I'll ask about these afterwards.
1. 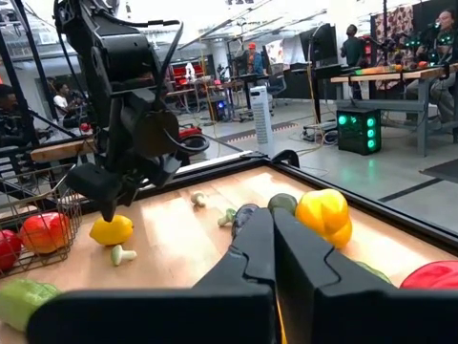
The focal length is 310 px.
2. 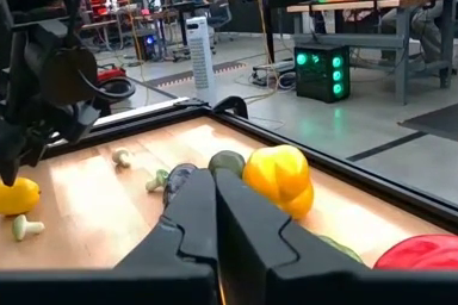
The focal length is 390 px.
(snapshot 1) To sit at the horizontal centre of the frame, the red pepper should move left.
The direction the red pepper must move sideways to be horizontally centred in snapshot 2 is left.
